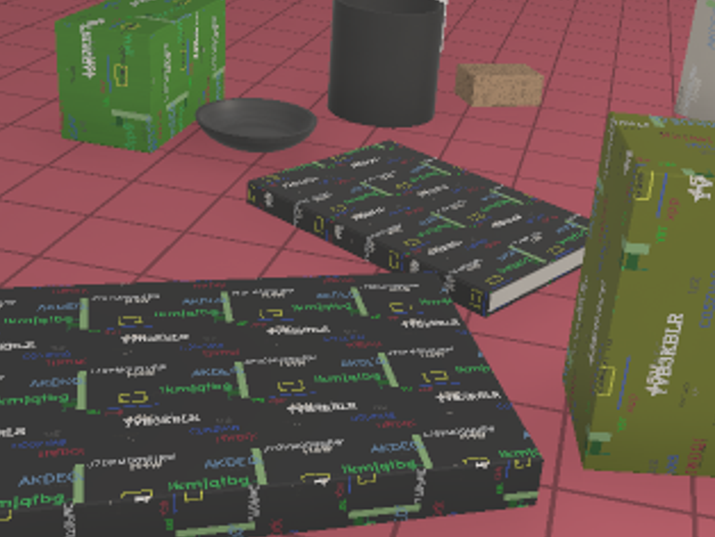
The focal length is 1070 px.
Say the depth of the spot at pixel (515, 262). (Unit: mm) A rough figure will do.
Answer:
589
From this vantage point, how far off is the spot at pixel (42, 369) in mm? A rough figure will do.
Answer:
451
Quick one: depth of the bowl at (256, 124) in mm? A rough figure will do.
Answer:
790
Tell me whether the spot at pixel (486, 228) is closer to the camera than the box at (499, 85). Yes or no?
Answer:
Yes
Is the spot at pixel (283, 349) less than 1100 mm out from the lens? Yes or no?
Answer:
Yes
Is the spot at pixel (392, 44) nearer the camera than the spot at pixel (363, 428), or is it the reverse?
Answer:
spot at pixel (363, 428)
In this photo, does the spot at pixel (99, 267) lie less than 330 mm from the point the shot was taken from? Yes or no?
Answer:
No
